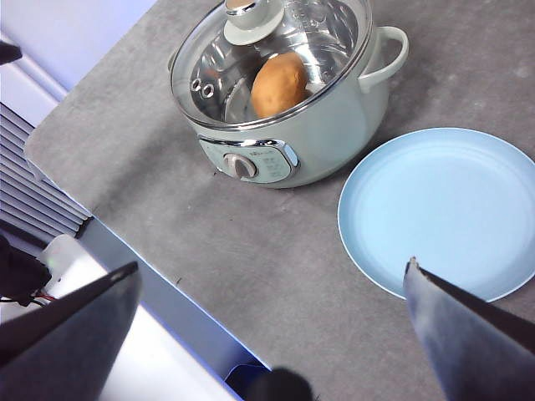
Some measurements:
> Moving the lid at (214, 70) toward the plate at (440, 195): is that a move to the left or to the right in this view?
right
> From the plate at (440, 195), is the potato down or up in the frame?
up
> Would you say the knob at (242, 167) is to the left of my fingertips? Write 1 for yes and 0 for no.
1
